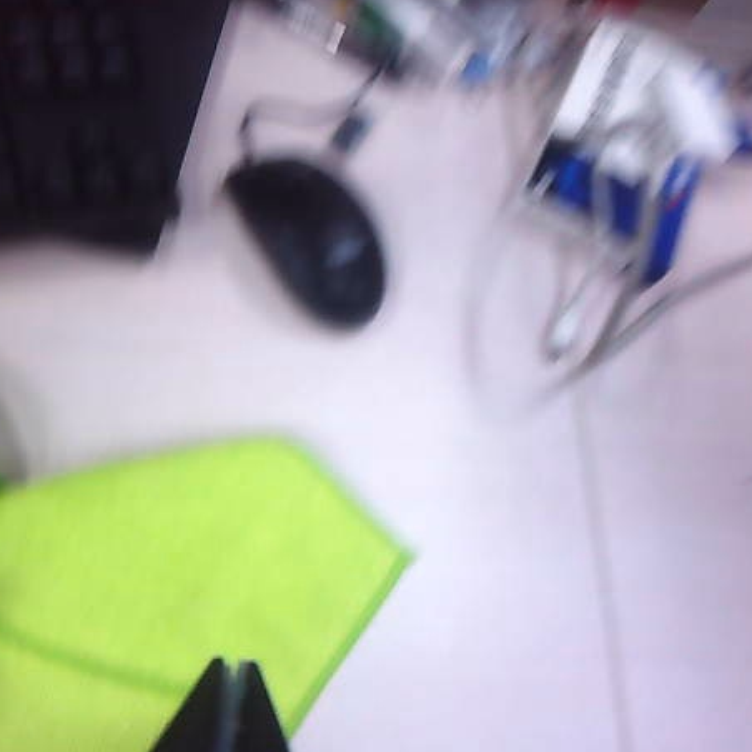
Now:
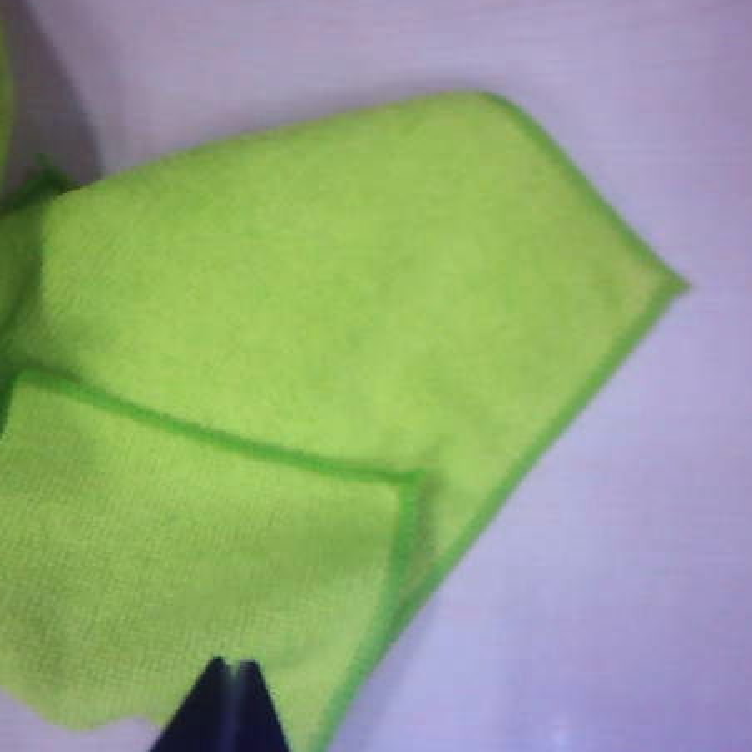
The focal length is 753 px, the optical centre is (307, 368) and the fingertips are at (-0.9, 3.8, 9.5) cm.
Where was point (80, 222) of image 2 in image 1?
[12, 513]
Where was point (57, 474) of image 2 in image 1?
out of view
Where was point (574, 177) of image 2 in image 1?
[336, 488]
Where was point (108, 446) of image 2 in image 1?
[12, 669]
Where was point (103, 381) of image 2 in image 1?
[14, 622]
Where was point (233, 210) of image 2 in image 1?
[117, 506]
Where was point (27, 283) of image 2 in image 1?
out of view
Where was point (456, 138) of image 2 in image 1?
[261, 462]
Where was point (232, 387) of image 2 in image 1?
[107, 626]
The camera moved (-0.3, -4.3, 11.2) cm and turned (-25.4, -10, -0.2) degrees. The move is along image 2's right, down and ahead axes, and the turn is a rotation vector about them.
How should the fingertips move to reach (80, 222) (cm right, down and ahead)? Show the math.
Same point in image 1: (12, 513)
Lens distortion: small
Without the rotation = (12, 513) rotated by (25.4, 10, 0.2) degrees = (154, 173)
Disparity in x = 154 - 80 = 74 px
Pixels from centre = 154 - 307 = -153 px
Depth = (focal length × move right - pixels from centre × move ahead) / disparity = (753 × (-0.3) - (-153) × 11.2) / 74 = (-225.9 - (-1713.6)) / 74 = 1487.7 / 74 = 20.1 cm
Right of the camera = (x - centre x) × depth / focal length = (80 - 307) × 20.1 / 753 = -6.1 cm
Down from the camera = (y - centre y) × depth / focal length = (222 - 368) × 20.1 / 753 = -3.9 cm
From the fingertips = (right, down, depth) - fingertips = (-6.1, -3.9, 20.1) - (-0.9, 3.8, 9.5) = (-5.2, -7.7, 10.6) cm
Would closing now pinch that exact spot? no
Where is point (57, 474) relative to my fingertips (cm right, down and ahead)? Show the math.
Same point in image 1: out of view, so can't triangulate
Depth by eye ≈ 20.0 cm
Right of the camera = (x - centre x) × depth / focal length = (57 - 307) × 20.0 / 753 = -6.6 cm
Down from the camera = (y - centre y) × depth / focal length = (474 - 368) × 20.0 / 753 = 2.8 cm
From the fingertips = (right, down, depth) - fingertips = (-6.6, 2.8, 20.0) - (-0.9, 3.8, 9.5) = (-5.7, -1.0, 10.5) cm
Would closing now pinch that exact spot? no
